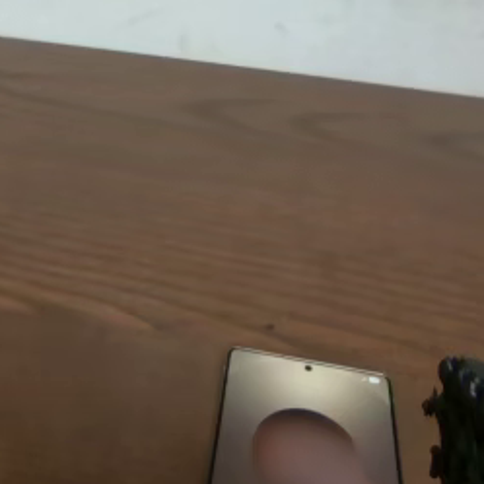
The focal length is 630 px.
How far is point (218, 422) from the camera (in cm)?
27.9
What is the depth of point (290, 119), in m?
0.533
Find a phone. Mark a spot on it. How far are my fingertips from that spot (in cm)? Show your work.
Where the fingertips would meet: at (163, 391), depth ≈ 9.5 cm
Phone: at (306, 448), depth ≈ 27.0 cm
Forward = object depth − fingertip depth = 27.0 − 9.5 = 17.5 cm
Right of the fingertips ≈ 5.9 cm
Down from the fingertips ≈ 8.6 cm
Distance = √(forward² + right² + down²) = √(17.5² + 5.9² + 8.6²) = 20.4 cm
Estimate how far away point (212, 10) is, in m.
0.610
